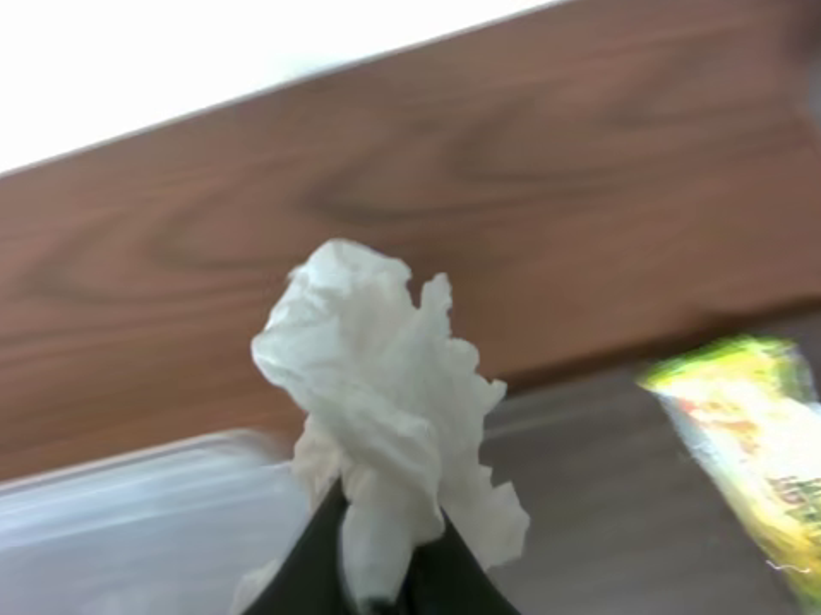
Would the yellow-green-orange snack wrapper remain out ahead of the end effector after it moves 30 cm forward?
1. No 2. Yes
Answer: 1.
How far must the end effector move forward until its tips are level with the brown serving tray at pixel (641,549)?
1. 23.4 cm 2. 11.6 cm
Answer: 2.
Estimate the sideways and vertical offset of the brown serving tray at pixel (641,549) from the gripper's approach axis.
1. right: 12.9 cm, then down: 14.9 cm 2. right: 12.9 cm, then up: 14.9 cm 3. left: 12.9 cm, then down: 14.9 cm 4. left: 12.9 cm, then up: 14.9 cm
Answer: 1.
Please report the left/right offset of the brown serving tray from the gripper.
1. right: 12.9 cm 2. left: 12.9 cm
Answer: 1.
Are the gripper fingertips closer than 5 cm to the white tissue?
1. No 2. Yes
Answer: 2.
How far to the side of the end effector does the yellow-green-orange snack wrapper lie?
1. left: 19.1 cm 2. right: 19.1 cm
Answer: 2.
